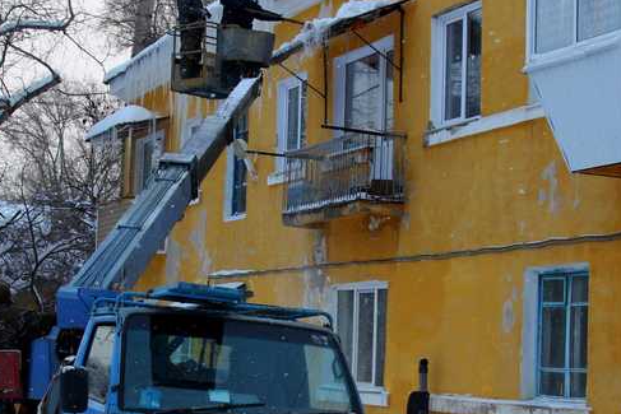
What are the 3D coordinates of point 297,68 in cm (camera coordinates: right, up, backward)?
(-20, 212, -1842)

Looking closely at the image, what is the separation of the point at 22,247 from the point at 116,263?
24771 mm

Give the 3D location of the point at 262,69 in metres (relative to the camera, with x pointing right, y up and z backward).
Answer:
(-0.63, 1.77, -15.51)

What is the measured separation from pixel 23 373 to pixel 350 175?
6857 millimetres

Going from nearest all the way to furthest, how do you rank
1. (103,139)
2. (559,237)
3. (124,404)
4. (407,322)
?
(124,404), (559,237), (407,322), (103,139)

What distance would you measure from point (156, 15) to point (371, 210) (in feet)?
76.5

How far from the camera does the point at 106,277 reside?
36.7 feet

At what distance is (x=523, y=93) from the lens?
13423mm

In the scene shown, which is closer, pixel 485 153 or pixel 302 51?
pixel 485 153

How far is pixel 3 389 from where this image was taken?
10284 millimetres

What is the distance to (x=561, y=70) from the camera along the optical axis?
11738 mm

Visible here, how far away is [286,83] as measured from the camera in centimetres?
1900

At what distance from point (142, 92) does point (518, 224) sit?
13634 mm

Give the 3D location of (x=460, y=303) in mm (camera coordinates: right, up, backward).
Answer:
(1774, -1146, -14281)

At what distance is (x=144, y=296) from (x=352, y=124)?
9549mm

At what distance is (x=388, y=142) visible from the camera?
15.8m

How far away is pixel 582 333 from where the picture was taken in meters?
12.7

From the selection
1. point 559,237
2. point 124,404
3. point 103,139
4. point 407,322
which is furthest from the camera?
point 103,139

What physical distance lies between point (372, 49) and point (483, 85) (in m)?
2.53

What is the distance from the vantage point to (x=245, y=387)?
742cm

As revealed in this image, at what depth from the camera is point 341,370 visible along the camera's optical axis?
7.82 m

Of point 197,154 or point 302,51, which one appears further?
point 302,51
